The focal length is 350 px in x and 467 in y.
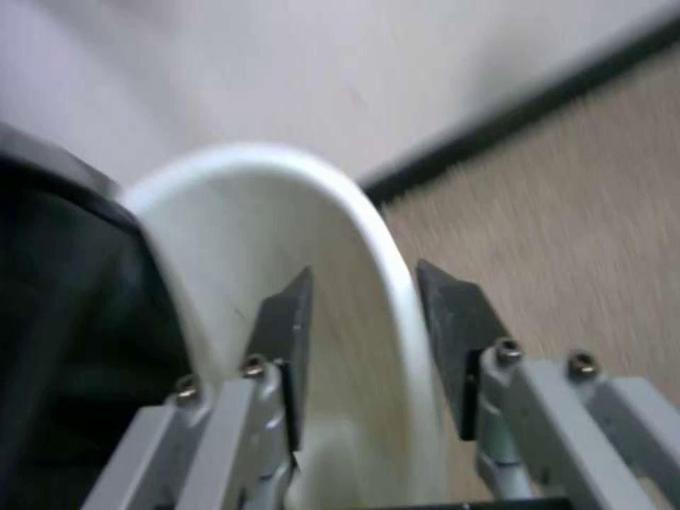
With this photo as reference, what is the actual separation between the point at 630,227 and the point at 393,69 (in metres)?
0.303

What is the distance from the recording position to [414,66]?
0.420 meters

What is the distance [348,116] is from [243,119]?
129 millimetres

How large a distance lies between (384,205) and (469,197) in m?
0.121

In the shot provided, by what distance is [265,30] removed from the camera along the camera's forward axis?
35.8cm

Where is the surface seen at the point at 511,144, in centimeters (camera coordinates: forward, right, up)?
(50.0, 25.0, 12.2)

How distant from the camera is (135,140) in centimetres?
38.4

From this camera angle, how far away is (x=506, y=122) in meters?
0.495

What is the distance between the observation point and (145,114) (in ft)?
1.218

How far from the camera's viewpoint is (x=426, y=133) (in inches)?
18.73

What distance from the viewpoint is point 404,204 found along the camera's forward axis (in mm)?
512

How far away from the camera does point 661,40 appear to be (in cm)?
47.8

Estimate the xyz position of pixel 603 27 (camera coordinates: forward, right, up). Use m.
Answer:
(0.453, 0.350, 0.228)

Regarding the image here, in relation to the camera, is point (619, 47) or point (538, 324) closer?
point (538, 324)

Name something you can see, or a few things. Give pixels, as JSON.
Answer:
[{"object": "bag", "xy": [64, 304]}]

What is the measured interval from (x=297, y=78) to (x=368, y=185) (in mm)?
161

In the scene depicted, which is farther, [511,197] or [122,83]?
[511,197]
